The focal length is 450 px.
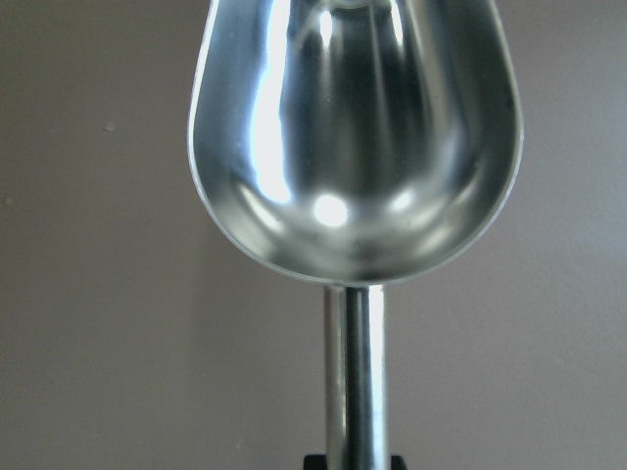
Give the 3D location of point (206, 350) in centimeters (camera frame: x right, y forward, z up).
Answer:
(-7.4, 31.0, -8.0)

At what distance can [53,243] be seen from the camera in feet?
0.975

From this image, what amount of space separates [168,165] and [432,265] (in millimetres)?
217

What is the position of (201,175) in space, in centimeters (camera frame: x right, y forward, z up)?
(-3.3, 13.4, 1.7)

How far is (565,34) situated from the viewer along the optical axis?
0.316m

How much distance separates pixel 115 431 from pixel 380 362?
0.270m

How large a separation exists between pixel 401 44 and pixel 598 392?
0.313m

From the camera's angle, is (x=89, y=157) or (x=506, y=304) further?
(x=506, y=304)

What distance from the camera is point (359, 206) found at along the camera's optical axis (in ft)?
0.469

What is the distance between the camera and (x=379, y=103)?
0.492ft

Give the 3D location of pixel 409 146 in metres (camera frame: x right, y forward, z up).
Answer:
(0.031, 0.149, 0.029)

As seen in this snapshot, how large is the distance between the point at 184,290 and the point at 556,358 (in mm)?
271

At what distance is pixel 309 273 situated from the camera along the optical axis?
124mm

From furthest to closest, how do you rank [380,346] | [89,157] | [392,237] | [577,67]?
[577,67]
[89,157]
[392,237]
[380,346]

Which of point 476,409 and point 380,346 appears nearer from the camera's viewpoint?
point 380,346

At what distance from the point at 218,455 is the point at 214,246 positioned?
0.146 m

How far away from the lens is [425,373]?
1.059 ft

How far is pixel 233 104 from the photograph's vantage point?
0.141 m

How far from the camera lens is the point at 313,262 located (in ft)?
0.419

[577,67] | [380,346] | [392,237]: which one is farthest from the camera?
[577,67]

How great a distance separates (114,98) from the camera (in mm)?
295

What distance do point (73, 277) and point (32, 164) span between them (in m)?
0.078

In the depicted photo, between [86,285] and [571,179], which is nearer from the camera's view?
[86,285]
